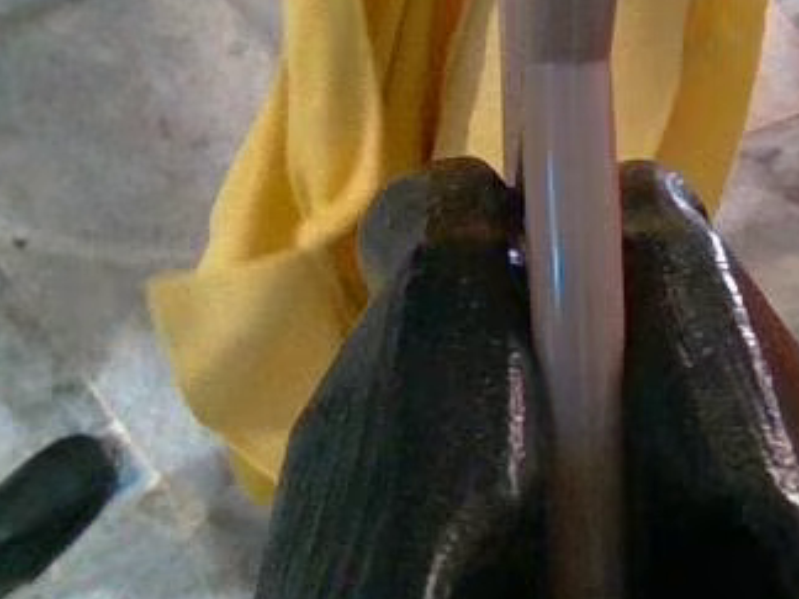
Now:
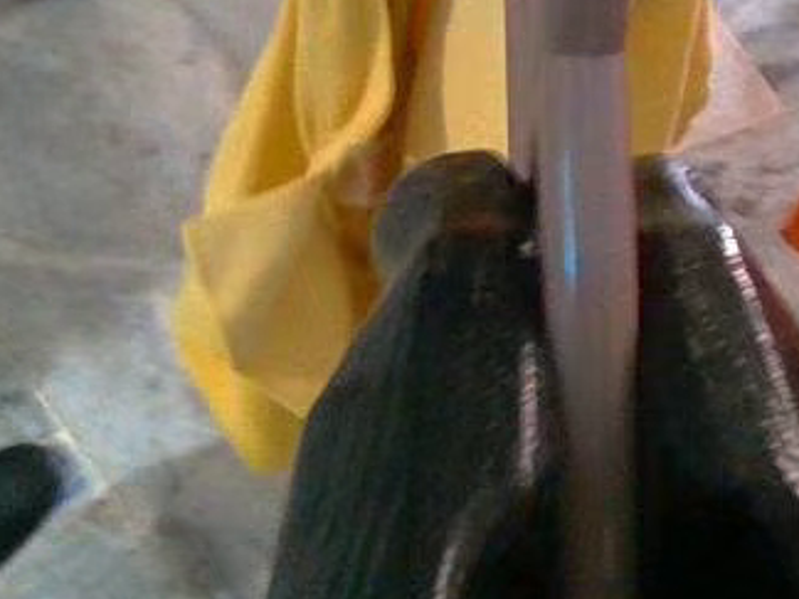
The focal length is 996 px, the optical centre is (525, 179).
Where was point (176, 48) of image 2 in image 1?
[224, 40]
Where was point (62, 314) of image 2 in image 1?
[116, 306]
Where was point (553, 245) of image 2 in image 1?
moved
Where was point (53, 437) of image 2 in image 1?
[106, 429]
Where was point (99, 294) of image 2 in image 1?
[151, 286]
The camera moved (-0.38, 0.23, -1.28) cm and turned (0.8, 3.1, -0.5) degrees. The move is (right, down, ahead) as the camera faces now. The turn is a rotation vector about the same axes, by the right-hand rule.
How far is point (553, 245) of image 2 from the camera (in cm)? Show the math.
In image 1: it moved, so can't triangulate
Estimated depth ≈ 6.7 cm
